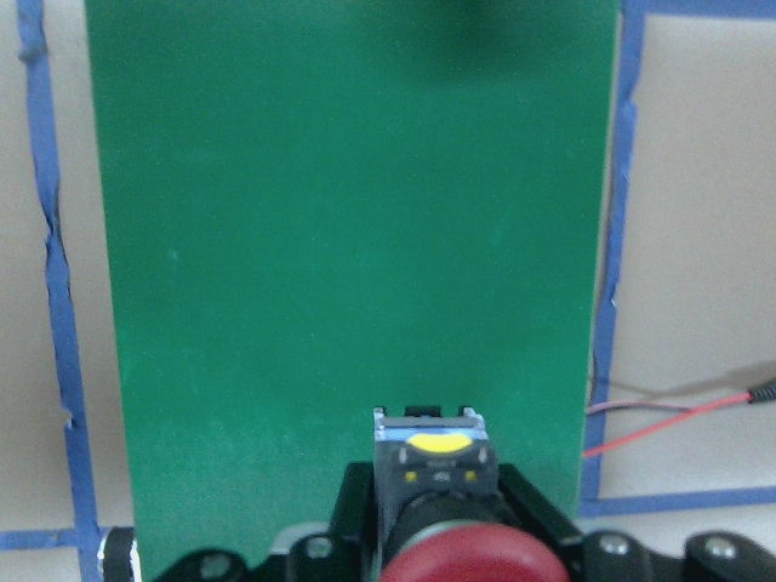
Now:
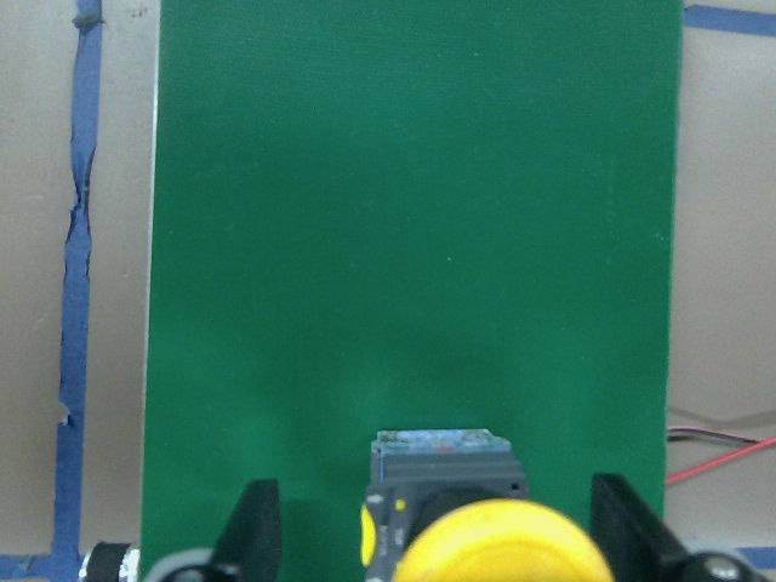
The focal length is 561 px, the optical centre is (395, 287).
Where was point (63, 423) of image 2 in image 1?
[68, 425]
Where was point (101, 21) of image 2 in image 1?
[47, 51]
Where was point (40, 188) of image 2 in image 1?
[15, 221]
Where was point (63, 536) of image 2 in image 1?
[83, 514]
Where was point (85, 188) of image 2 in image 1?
[55, 220]
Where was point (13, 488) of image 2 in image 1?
[35, 479]
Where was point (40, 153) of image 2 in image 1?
[9, 188]
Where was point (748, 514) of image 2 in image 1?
[679, 470]
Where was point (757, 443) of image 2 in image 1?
[688, 410]
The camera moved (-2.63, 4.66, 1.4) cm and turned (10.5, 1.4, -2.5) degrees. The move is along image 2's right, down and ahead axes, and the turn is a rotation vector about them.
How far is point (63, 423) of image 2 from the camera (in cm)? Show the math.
Same point in image 1: (68, 425)
Lens distortion: small
Corrected for the turn = (68, 425) rotated by (-10.5, -1.4, 2.5) degrees = (19, 527)
Parallax in y = 527 - 423 = 104 px
Pixels from centre = 527 - 287 = 240 px
Depth = (focal length · move down - pixels from centre · move ahead) / parallax = (561 · 4.66 - 240 · 1.4) / 104 = (2614.26 - 336) / 104 = 2278.26 / 104 = 21.9 cm
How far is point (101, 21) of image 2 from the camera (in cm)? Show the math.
Same point in image 1: (47, 51)
Lens distortion: small
Corrected for the turn = (47, 51) rotated by (-10.5, -1.4, 2.5) degrees = (57, 148)
Parallax in y = 148 - 21 = 127 px
Pixels from centre = 148 - 287 = -139 px
Depth = (focal length · move down - pixels from centre · move ahead) / parallax = (561 · 4.66 - (-139) · 1.4) / 127 = (2614.26 - (-194.6)) / 127 = 2808.86 / 127 = 22.1 cm
